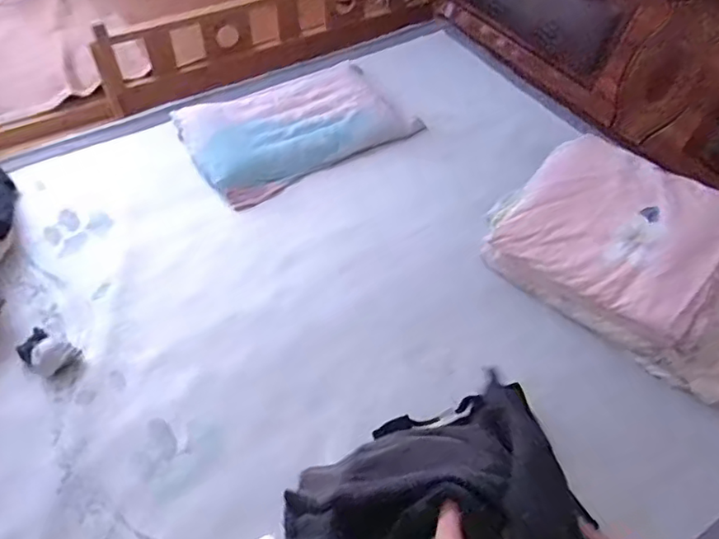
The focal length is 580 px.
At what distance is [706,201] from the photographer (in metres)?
1.255

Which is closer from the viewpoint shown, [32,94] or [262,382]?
[262,382]

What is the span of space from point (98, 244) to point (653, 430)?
1.378 metres

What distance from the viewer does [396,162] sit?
172.7 centimetres

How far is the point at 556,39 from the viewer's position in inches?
76.30

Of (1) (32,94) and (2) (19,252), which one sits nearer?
(2) (19,252)

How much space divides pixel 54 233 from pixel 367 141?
0.876 meters

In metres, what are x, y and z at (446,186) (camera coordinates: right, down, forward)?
(0.256, -0.244, 1.707)

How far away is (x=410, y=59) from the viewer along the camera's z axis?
1.938 meters

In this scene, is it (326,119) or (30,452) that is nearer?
(30,452)

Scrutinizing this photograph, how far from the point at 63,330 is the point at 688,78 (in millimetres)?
1701

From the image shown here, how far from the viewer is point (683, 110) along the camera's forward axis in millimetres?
1654

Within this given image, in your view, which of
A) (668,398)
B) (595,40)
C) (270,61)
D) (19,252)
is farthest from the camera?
(270,61)

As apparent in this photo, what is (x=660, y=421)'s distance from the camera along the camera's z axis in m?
1.272

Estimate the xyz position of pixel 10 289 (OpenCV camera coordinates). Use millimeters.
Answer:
(-798, 46, 1323)

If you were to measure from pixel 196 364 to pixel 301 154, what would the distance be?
0.686m

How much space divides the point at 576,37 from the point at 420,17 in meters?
0.755

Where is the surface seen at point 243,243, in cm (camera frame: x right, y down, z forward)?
(-30.7, -6.9, 153.3)

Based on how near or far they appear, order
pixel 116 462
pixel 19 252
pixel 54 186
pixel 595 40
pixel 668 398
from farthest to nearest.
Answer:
pixel 595 40, pixel 54 186, pixel 19 252, pixel 668 398, pixel 116 462

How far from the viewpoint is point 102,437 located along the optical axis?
1118 mm

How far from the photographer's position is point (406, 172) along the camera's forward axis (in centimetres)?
172.4

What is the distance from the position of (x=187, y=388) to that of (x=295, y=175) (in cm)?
70.1

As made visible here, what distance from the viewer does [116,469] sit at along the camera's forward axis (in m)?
1.078
